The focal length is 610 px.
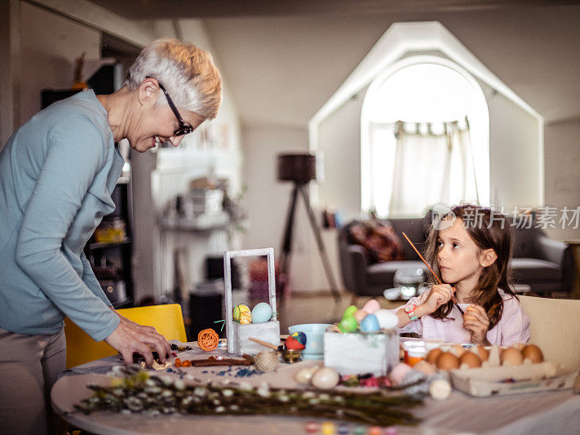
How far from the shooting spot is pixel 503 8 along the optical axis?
5261 millimetres

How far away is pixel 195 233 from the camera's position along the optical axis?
20.5ft

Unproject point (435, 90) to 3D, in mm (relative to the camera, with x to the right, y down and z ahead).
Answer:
(1739, -1514, 7323)

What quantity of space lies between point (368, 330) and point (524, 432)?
13.7 inches

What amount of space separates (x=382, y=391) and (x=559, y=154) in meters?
4.65

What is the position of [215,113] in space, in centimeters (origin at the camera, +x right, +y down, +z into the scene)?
(-19, -26, 153)

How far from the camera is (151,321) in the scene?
6.60 feet

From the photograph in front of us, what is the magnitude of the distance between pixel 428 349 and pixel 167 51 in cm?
91

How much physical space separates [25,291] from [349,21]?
17.5ft

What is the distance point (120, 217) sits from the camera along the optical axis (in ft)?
14.2

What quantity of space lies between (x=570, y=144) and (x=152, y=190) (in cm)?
358

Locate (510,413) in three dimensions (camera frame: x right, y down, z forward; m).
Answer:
(0.39, 0.35, 1.08)

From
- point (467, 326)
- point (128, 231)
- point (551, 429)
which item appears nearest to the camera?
point (551, 429)

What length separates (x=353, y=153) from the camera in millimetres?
7607

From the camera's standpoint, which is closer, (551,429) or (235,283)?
(551,429)

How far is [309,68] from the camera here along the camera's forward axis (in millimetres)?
6677

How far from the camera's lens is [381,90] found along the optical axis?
24.9 feet

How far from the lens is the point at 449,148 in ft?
23.5

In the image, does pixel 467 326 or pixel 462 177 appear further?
pixel 462 177

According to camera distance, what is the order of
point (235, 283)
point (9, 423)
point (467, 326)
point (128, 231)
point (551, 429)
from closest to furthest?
point (551, 429) < point (9, 423) < point (467, 326) < point (128, 231) < point (235, 283)

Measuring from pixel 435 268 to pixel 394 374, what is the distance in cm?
106

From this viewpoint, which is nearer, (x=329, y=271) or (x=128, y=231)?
(x=128, y=231)

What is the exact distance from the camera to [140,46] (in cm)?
519
